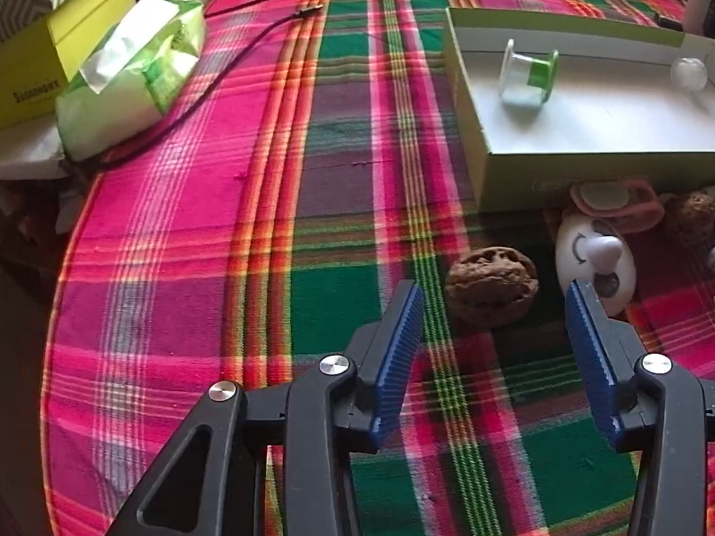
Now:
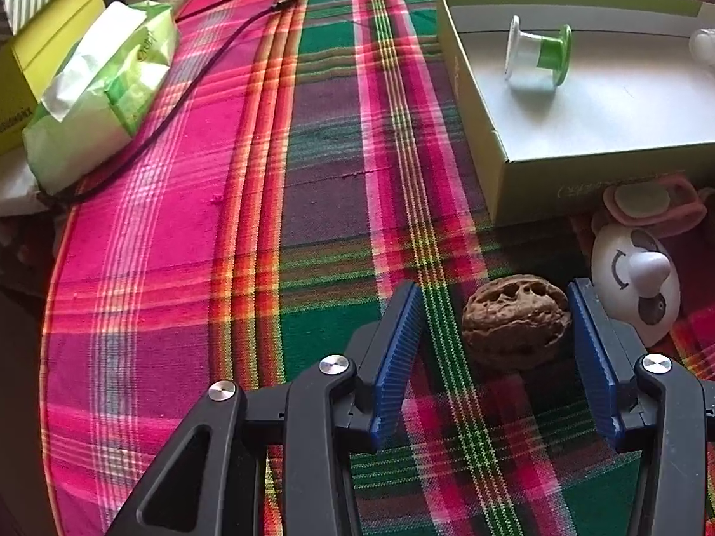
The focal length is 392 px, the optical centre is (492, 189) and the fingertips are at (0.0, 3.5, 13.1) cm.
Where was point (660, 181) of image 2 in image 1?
[622, 182]
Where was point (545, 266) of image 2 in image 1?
[519, 246]
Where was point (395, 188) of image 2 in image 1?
[397, 176]
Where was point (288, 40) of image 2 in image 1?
[309, 46]
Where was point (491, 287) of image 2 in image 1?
[472, 252]
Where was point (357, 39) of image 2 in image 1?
[371, 49]
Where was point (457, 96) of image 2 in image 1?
[455, 105]
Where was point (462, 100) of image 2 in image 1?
[459, 108]
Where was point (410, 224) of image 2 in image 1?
[408, 206]
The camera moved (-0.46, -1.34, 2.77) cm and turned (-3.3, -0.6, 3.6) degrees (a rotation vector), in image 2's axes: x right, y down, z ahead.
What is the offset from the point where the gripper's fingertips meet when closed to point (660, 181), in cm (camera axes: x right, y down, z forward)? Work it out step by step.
In image 1: (622, 182)
Lens distortion: too large to triangulate
Depth by eye: about 14.0 cm
Right of the camera: about 6.4 cm
Down from the camera: about -0.3 cm
Offset = (right, down, depth) - fingertips = (6.4, -0.3, 14.0) - (0.0, 3.5, 13.1) = (6.4, -3.8, 0.9) cm
Between the fingers? no
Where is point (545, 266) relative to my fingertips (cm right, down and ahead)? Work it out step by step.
In image 1: (519, 246)
Lens distortion: small
Without the rotation = (519, 246) rotated by (3.3, 0.6, -3.6) degrees = (526, 221)
Parallax in y = 221 - 266 = -45 px
Pixels from centre = 221 - 189 = 32 px
Depth = (focal length * move down - pixels from centre * move ahead) / parallax = (392 * (-1.34) - 32 * 2.77) / (-45) = (-525.28 - 88.64) / (-45) = -613.92 / (-45) = 13.6 cm
Right of the camera = (x - centre x) * depth / focal length = (545 - 492) * 13.6 / 392 = 1.8 cm
Down from the camera = (y - centre y) * depth / focal length = (266 - 189) * 13.6 / 392 = 2.7 cm
Offset = (right, down, depth) - fingertips = (1.8, 2.7, 13.6) - (0.0, 3.5, 13.1) = (1.8, -0.8, 0.5) cm
Between the fingers? maybe
